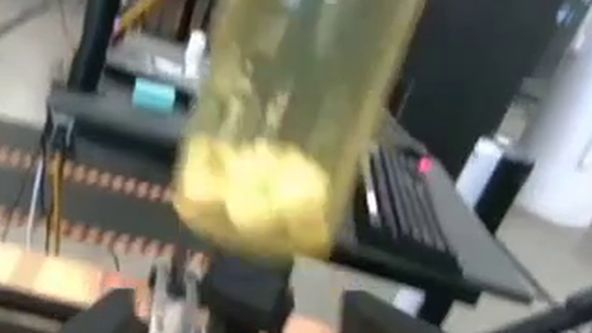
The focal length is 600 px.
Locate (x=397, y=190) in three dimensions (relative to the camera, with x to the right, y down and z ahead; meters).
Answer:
(0.169, 0.044, 1.094)

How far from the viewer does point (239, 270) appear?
57.0cm

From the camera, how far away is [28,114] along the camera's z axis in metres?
3.198

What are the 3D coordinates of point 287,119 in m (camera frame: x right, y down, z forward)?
(-0.001, -0.006, 0.081)

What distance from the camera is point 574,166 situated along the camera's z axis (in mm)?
4422

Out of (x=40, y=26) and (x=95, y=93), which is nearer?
(x=95, y=93)

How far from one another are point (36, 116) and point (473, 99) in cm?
252.7

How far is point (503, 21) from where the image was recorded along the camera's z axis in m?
3.640

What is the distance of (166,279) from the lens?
28.41 inches

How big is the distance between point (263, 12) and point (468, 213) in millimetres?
1115

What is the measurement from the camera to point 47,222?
1095mm

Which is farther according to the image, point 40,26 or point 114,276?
point 40,26

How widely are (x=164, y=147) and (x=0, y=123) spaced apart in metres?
2.526

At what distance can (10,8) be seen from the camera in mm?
4949

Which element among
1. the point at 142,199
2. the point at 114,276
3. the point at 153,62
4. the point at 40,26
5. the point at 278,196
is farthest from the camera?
the point at 40,26

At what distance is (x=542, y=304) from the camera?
3166 millimetres

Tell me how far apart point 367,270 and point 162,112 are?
388 millimetres

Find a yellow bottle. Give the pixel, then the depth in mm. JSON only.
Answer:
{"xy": [311, 47], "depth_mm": 79}
